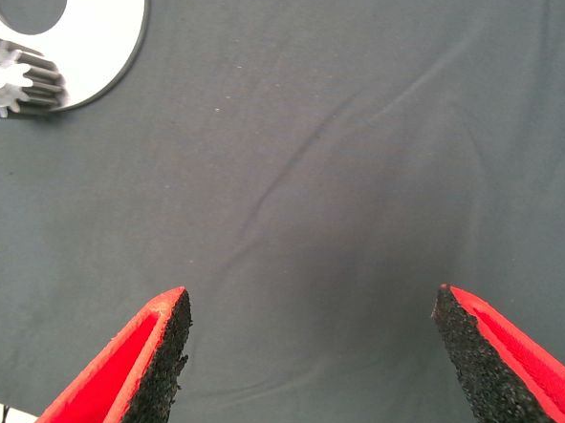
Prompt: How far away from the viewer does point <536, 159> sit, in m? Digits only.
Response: 0.225

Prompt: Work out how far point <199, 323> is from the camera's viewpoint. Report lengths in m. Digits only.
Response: 0.251

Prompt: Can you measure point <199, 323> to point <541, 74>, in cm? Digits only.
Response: 26.5

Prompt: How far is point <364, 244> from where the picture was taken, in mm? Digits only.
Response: 238

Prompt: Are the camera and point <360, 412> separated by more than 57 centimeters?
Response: no

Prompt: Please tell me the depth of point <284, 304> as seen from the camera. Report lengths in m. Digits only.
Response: 0.247

